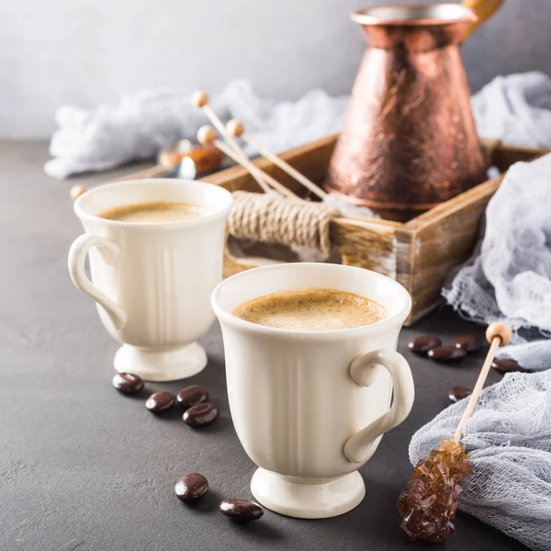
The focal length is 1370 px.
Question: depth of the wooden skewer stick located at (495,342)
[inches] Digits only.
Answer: 22.7

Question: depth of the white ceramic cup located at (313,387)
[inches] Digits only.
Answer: 21.3

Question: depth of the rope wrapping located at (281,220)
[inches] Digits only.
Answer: 30.5

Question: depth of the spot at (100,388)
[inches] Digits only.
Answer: 26.9

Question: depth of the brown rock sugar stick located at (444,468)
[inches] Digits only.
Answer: 22.0

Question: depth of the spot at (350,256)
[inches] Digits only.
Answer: 30.5

